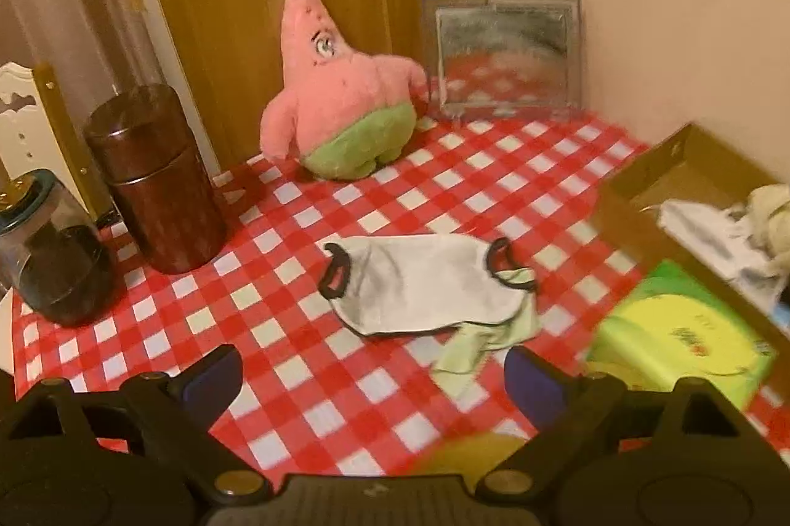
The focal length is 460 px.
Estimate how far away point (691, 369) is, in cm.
25.4
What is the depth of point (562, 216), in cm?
48.2
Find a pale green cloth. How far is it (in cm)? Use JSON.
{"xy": [463, 356], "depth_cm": 37.2}
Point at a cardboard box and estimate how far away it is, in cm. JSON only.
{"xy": [692, 165], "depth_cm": 49.9}
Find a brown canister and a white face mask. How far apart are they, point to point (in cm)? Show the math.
Brown canister: pixel (141, 139), depth ≈ 39.3 cm
White face mask: pixel (384, 284), depth ≈ 42.2 cm
Difference across the image ≈ 26.9 cm
Depth difference = 42.2 - 39.3 = 2.9 cm
Distance = sqrt(difference across the image^2 + depth difference^2) = sqrt(26.9^2 + 2.9^2) = 27.1 cm
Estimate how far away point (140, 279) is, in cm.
49.5
